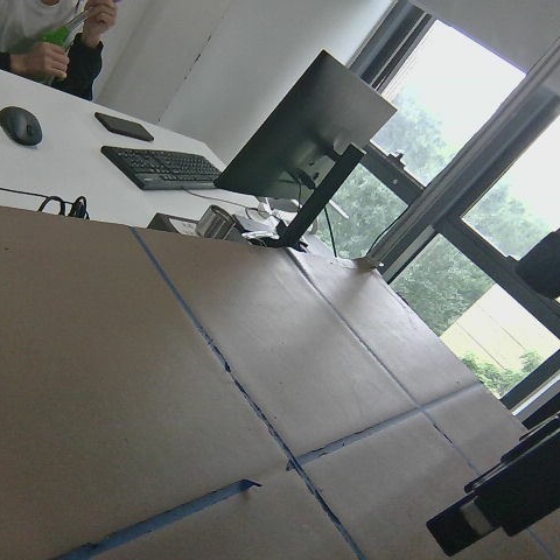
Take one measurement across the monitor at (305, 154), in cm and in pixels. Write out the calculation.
Actual size ≈ 18.2 cm
Edge pixels: (264, 122), (340, 182)
Size in the image = sqrt((340 - 264)^2 + (182 - 122)^2) = 97 px
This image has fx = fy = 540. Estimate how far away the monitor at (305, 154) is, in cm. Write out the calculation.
Distance = focal length * actual size / size in the image = 540 * 18.2 / 97 = 101.3 cm
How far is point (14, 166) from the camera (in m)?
0.847
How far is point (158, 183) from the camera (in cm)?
106.5
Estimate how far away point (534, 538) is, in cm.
74.1
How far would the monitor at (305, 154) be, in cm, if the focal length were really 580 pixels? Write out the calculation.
Distance = focal length * actual size / size in the image = 580 * 18.2 / 97 = 108.8 cm
